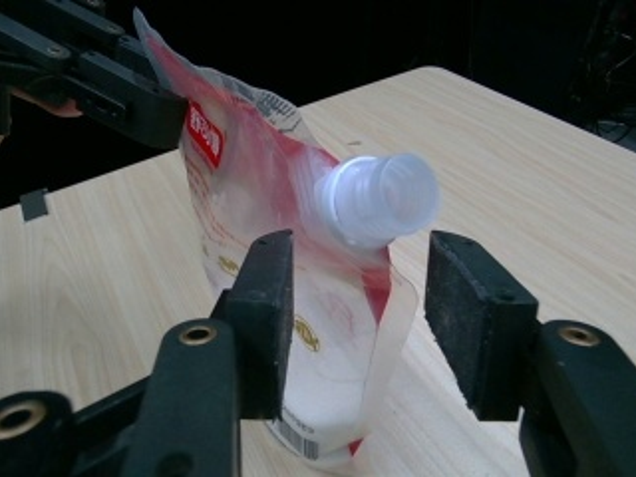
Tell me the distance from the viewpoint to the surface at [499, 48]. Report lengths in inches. 53.3 in
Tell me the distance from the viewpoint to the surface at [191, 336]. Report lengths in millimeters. 69 mm
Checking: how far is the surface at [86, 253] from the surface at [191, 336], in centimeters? 34.4 cm
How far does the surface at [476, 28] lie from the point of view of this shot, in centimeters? 134.4 cm
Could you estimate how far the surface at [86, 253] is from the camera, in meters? 0.365 m
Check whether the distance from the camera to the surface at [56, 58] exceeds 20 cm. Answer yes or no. No
